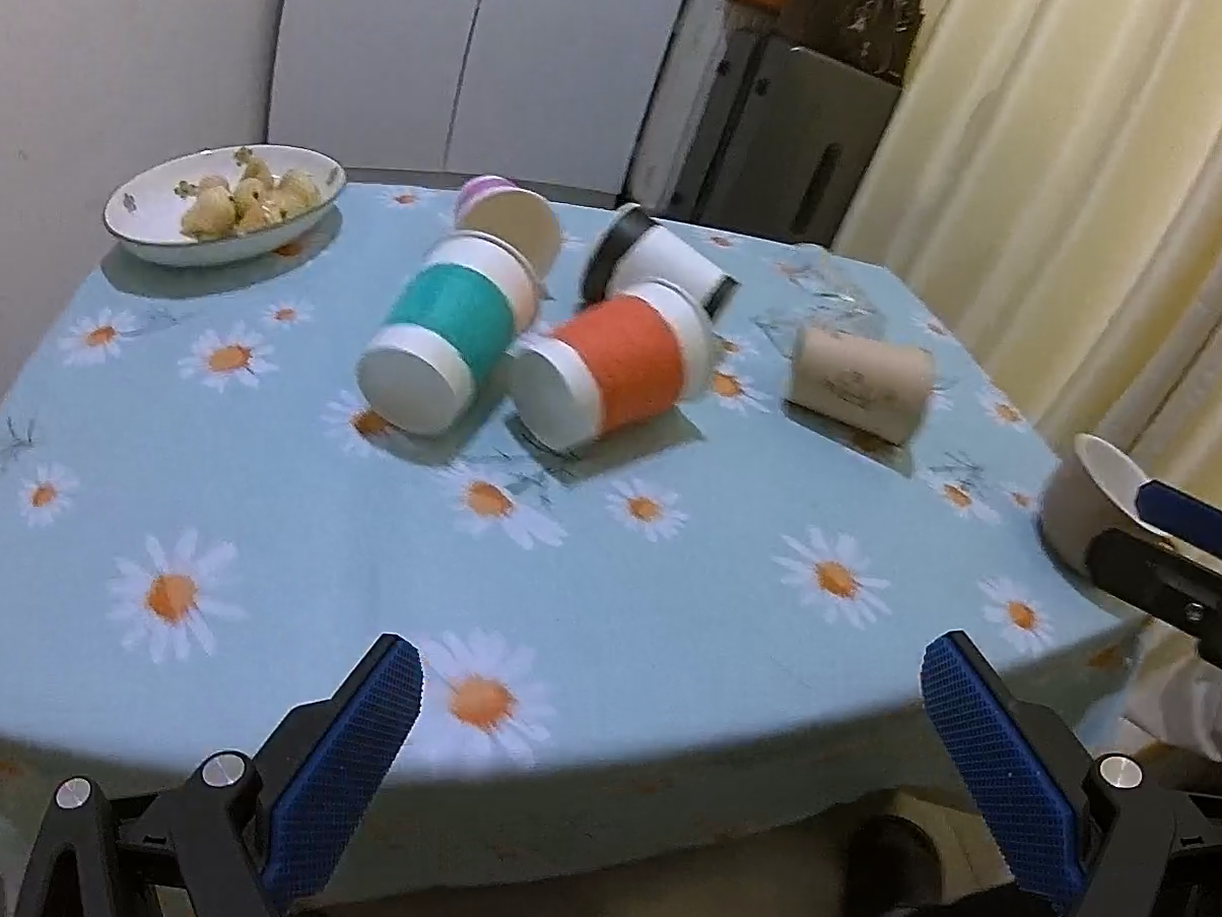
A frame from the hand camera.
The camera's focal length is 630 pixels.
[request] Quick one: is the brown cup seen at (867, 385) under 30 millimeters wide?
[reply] No
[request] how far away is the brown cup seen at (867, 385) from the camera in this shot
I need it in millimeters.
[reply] 379
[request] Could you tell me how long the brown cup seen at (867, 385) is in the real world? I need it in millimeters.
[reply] 89
